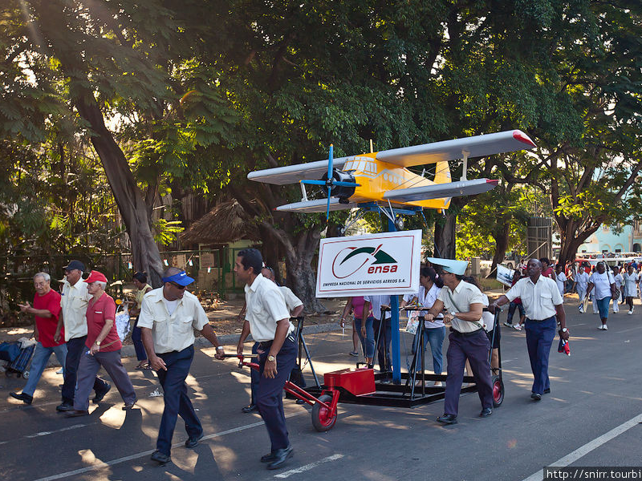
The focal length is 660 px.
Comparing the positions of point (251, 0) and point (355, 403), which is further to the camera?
point (251, 0)

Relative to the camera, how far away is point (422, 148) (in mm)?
8687

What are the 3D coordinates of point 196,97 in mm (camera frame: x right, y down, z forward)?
(-2658, -3050, 14050)

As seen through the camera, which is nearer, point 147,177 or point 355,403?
point 355,403

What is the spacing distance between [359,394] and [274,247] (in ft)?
61.3

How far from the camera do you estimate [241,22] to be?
17.1m

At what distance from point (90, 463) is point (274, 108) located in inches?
448

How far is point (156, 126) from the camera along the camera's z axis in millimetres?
14422

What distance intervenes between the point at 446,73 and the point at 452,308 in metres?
13.3

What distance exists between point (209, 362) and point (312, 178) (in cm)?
430

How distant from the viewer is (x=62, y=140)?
14252 mm

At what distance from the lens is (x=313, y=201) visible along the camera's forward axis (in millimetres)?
9523

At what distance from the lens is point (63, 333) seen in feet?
29.0

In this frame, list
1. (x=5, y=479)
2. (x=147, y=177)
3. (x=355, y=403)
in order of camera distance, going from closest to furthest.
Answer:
(x=5, y=479), (x=355, y=403), (x=147, y=177)

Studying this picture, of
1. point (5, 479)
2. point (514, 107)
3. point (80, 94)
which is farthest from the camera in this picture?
point (514, 107)

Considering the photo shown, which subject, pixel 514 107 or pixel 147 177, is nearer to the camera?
pixel 147 177

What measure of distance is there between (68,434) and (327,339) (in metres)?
9.24

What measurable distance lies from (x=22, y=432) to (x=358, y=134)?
1154 centimetres

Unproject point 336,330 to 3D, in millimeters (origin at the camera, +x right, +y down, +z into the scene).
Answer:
(421, 2437, 17849)

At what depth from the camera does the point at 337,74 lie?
17412 millimetres

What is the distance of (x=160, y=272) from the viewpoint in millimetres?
16784

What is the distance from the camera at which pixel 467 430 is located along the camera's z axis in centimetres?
702

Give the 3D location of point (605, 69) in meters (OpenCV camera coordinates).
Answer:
(9.50, -5.72, 22.18)
